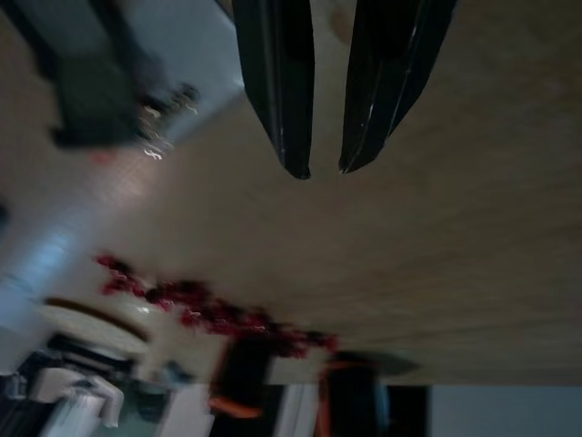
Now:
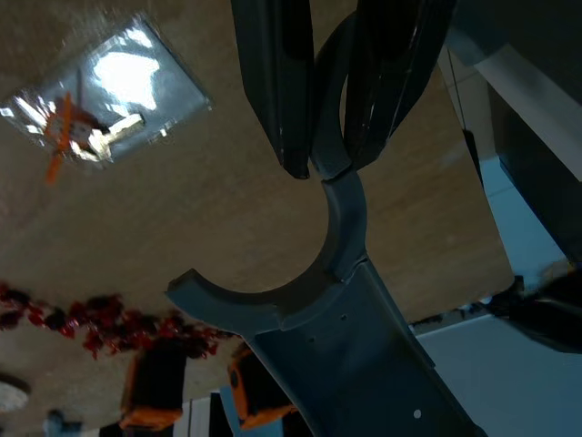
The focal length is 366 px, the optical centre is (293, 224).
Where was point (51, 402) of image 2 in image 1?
[168, 355]
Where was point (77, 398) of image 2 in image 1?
[188, 358]
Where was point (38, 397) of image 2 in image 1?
[156, 348]
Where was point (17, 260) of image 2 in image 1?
[115, 235]
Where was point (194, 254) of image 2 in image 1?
[274, 256]
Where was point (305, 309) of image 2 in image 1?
moved
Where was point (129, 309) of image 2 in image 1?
[218, 297]
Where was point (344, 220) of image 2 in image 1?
moved
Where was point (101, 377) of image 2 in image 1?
[203, 347]
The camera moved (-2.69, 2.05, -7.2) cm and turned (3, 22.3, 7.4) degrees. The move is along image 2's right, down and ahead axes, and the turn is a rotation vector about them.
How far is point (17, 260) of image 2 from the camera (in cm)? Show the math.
Match in image 1: (115, 235)
Lens distortion: small
With the camera's turn undone = (115, 235) rotated by (-3, -22.3, -7.4) degrees = (-112, 304)
Disparity in x = -112 - 17 = -129 px
Pixels from centre = -112 - 293 = -405 px
Depth = (focal length * move right - pixels from centre * move ahead) / disparity = (366 * (-2.69) - (-405) * (-7.2)) / (-129) = (-984.54 - 2916) / (-129) = -3900.54 / (-129) = 30.2 cm
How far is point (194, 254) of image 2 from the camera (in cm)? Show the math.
Match in image 1: (274, 256)
Lens distortion: small
With the camera's turn undone = (274, 256) rotated by (-3, -22.3, -7.4) degrees = (126, 292)
Disparity in x = 126 - 194 = -68 px
Pixels from centre = 126 - 293 = -167 px
Depth = (focal length * move right - pixels from centre * move ahead) / disparity = (366 * (-2.69) - (-167) * (-7.2)) / (-68) = (-984.54 - 1202.4) / (-68) = -2186.94 / (-68) = 32.2 cm
